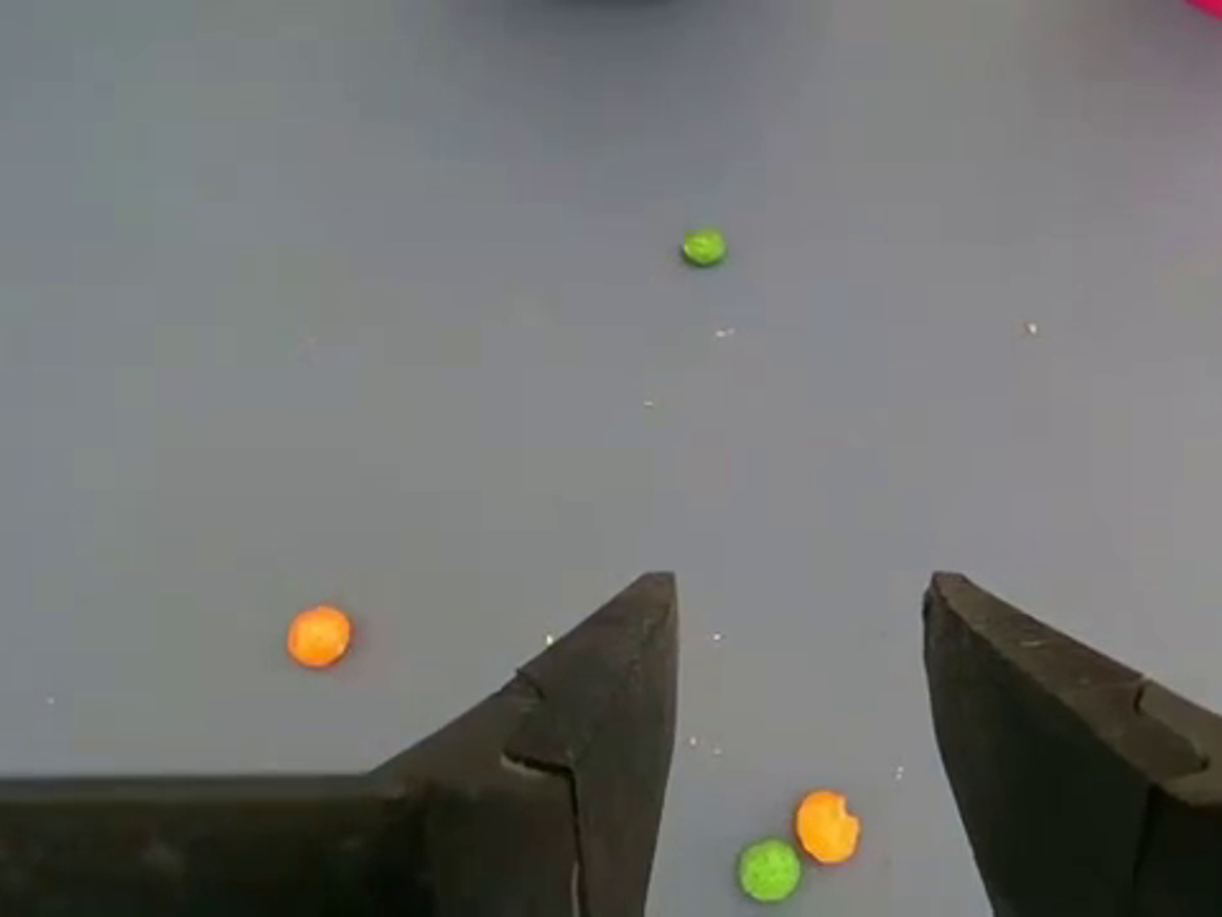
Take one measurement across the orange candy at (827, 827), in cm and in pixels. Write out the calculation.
Physical size ≈ 1.7 cm
Edges: (802, 801), (852, 852)
Size in the image = √((852 − 802)² + (852 − 801)²) = 71 px
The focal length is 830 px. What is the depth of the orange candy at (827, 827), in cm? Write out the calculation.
Distance from the camera = focal length × physical size / size in the image = 830 × 1.7 / 71 = 19.9 cm
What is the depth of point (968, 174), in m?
0.321
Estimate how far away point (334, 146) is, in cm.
27.5
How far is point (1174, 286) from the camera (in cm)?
31.3
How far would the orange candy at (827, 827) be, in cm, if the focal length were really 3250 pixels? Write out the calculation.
Distance from the camera = focal length × physical size / size in the image = 3250 × 1.7 / 71 = 77.8 cm
